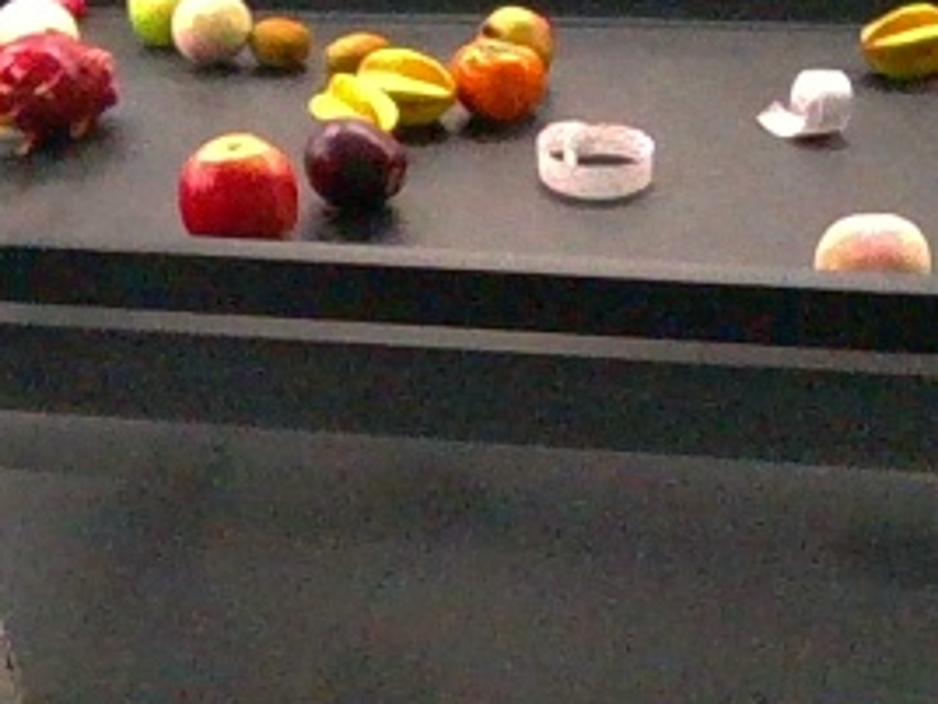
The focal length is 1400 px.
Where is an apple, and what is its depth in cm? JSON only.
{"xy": [239, 183], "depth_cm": 106.7}
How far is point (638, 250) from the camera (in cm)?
106.1
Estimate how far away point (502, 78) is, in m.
1.27
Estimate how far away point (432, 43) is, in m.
1.45
